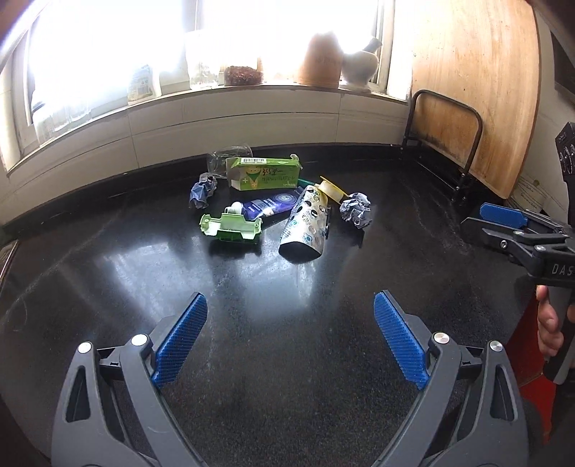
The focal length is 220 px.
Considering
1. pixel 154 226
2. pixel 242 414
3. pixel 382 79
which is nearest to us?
pixel 242 414

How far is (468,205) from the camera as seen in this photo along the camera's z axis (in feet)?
1.358

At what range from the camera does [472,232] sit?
0.376 feet

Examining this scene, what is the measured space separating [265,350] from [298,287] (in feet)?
0.266

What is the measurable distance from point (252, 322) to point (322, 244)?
13.7cm

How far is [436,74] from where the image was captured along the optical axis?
1.078ft

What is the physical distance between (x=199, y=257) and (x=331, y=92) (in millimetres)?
420

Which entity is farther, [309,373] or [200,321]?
[309,373]

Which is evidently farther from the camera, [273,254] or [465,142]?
[465,142]

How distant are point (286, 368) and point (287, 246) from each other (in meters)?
0.155

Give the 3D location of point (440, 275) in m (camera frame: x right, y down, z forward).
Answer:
(0.217, 0.060, 0.256)

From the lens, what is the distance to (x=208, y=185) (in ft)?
1.127

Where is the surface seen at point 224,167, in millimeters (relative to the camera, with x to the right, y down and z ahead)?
(-111, -116, 364)

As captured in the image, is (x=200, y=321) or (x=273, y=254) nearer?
(x=200, y=321)

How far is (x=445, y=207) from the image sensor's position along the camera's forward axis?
394 mm

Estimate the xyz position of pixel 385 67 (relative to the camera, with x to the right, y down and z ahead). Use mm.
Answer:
(287, -489, 464)

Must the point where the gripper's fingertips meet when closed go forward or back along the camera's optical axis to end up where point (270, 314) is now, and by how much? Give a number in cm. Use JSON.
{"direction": "forward", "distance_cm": 8.2}

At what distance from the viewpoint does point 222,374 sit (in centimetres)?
16.2

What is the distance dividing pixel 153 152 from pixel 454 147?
677 mm

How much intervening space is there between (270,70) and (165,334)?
0.485 metres

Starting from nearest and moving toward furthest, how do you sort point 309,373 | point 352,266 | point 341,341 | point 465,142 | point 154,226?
1. point 309,373
2. point 341,341
3. point 352,266
4. point 154,226
5. point 465,142

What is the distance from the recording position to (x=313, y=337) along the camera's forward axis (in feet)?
0.642

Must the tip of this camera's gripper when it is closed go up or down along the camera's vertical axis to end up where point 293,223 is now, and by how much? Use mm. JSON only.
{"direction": "up", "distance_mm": 47}

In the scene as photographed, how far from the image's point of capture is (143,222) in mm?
307

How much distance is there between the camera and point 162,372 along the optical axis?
0.058m

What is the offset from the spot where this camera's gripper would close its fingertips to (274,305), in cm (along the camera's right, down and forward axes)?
(-1.4, 4.0, 9.1)

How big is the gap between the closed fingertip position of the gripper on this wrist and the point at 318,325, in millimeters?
100
